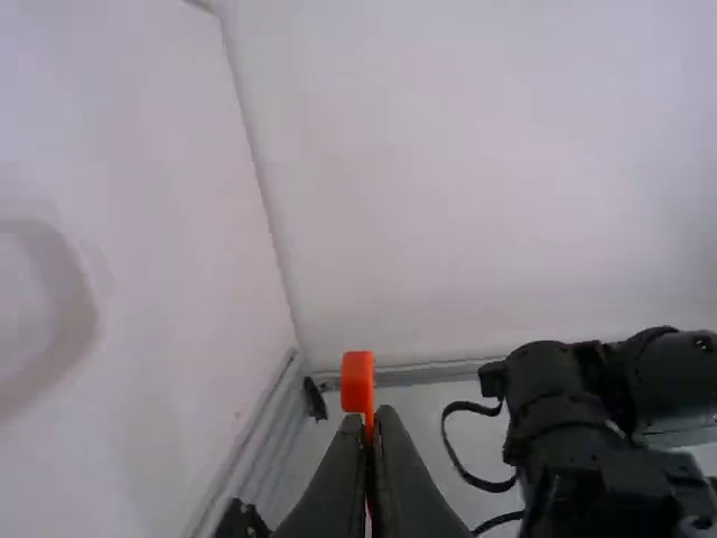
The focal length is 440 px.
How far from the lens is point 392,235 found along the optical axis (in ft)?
2.934

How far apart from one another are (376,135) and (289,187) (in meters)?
0.207

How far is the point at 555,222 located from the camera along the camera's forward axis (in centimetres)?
84.2

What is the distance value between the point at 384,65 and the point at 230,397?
637 millimetres

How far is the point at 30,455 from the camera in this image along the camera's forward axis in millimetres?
357

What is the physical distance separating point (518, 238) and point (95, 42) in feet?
2.407

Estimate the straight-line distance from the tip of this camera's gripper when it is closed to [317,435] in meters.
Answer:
1.055

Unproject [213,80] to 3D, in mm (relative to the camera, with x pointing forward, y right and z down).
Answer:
(752, -268, -334)

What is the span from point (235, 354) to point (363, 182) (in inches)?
16.04

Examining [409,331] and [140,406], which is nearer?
[140,406]

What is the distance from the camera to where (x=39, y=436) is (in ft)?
1.198

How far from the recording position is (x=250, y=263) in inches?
32.02

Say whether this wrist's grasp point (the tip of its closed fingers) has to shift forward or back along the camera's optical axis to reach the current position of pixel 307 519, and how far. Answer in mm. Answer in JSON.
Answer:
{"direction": "back", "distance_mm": 40}

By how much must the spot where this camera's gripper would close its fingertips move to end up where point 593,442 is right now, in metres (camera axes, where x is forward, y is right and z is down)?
(0.124, 0.113, 0.051)

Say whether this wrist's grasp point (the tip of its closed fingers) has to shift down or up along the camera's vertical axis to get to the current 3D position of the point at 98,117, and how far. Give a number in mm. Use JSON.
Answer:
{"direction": "up", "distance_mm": 206}

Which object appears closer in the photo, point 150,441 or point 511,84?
point 150,441

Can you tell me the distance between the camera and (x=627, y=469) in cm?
19.0

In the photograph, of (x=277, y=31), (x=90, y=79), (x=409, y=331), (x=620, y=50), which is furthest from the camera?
(x=409, y=331)

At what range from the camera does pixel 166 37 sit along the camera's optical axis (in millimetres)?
625

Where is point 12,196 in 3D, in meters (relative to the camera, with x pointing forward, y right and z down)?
(0.368, -0.302, -0.065)

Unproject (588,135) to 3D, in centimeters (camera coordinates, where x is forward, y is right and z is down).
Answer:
(78.8, 40.0, -25.1)

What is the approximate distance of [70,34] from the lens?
17.76 inches

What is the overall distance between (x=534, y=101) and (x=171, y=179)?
627mm

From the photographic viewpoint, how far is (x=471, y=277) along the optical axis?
89.9 centimetres

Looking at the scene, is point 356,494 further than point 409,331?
No

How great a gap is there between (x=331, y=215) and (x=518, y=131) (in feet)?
1.289

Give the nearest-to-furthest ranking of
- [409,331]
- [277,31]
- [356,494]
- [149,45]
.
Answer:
1. [356,494]
2. [149,45]
3. [277,31]
4. [409,331]
